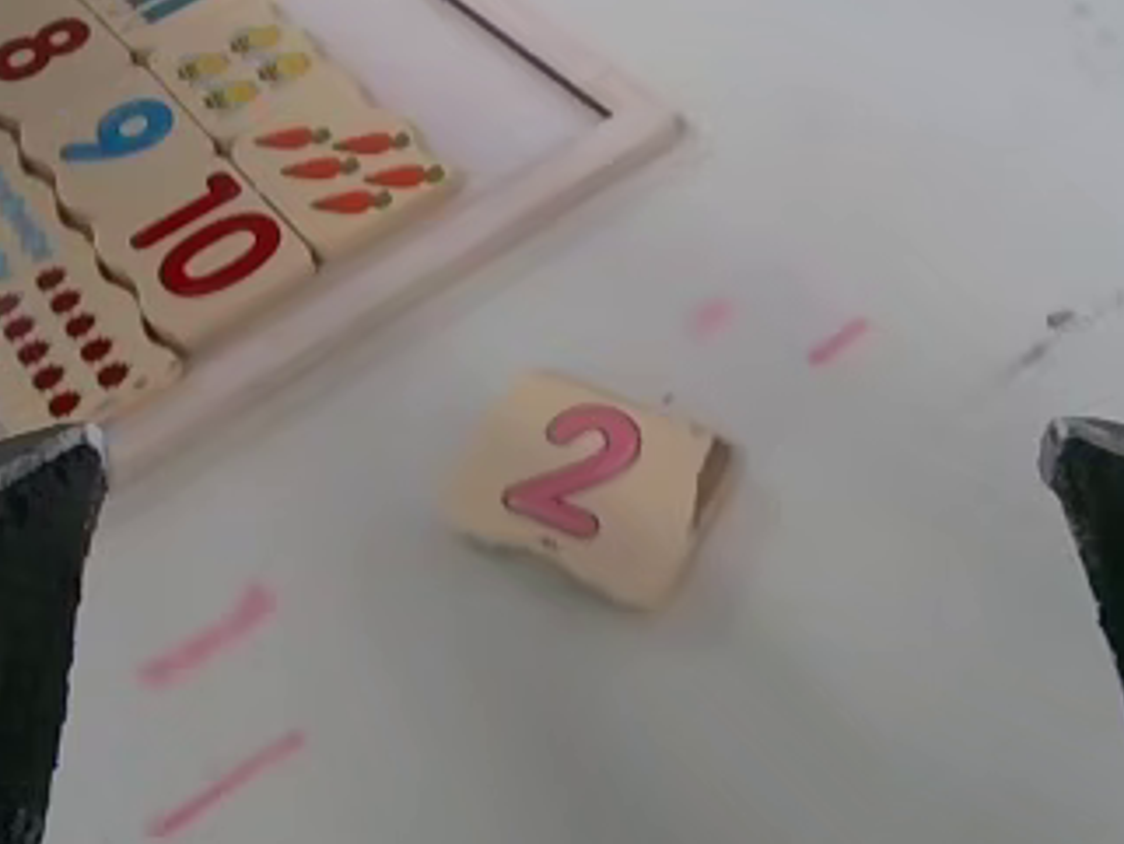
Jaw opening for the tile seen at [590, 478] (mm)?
around 35mm
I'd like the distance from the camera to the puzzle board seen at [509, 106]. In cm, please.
around 24cm
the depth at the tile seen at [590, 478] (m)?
around 0.19m
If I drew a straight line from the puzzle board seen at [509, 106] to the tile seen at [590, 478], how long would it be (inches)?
around 3in
